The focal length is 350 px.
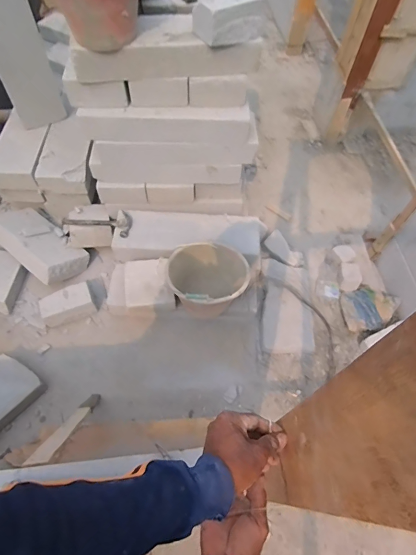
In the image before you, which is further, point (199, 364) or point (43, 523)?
point (199, 364)

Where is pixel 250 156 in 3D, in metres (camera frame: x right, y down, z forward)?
(0.171, -0.487, 1.421)

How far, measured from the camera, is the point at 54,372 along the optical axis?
1430mm

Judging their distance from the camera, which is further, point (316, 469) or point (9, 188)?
point (9, 188)

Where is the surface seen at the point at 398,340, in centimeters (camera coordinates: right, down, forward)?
(11.1, 3.6, 20.6)

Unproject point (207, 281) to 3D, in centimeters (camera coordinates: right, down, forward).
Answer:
(-0.3, 1.5, 145.8)

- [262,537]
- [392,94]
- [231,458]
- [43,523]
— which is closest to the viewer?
[43,523]

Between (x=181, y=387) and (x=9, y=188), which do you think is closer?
(x=181, y=387)

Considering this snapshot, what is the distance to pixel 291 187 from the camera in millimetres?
2007

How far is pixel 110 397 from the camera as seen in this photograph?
4.413 feet

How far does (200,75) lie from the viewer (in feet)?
3.982

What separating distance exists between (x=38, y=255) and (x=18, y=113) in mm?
743

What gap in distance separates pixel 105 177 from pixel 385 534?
172.3 cm

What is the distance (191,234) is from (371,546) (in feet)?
4.311

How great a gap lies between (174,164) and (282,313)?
0.753m

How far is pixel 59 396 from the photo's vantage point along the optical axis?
1.376 meters

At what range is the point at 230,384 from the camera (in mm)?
1331

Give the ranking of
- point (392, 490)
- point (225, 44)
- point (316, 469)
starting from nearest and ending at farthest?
point (392, 490)
point (316, 469)
point (225, 44)

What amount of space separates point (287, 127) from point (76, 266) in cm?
158.4

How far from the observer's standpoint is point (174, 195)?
1.585 metres

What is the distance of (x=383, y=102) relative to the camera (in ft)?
6.611

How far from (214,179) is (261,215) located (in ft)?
1.345

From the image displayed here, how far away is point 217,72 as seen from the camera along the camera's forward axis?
1212 mm
